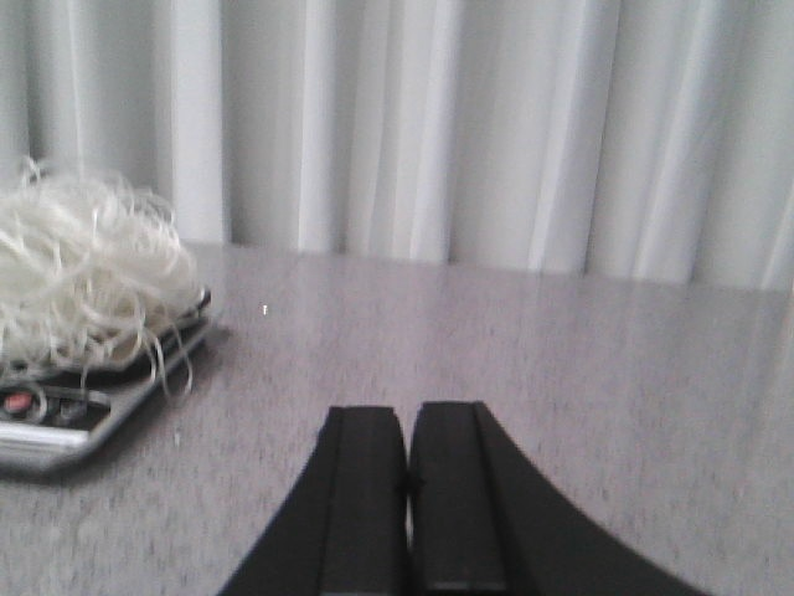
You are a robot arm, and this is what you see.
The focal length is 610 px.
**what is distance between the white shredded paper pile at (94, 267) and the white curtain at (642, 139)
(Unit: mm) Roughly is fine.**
I get 573 millimetres.

